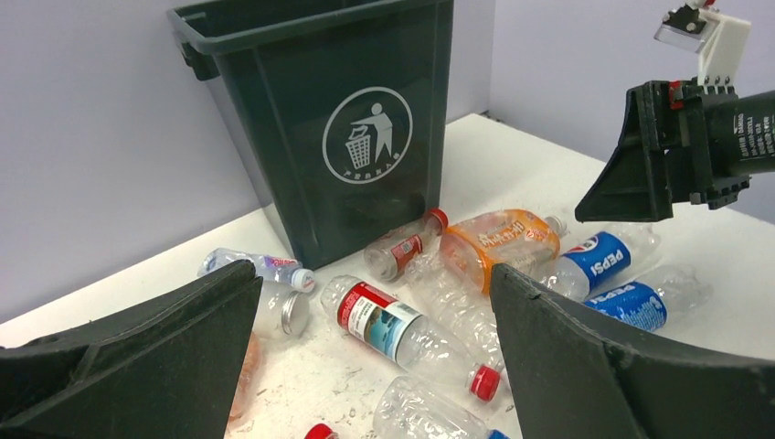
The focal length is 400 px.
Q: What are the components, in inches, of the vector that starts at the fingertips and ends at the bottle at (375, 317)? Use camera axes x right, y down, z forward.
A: (-0.2, 3.5, 11.7)
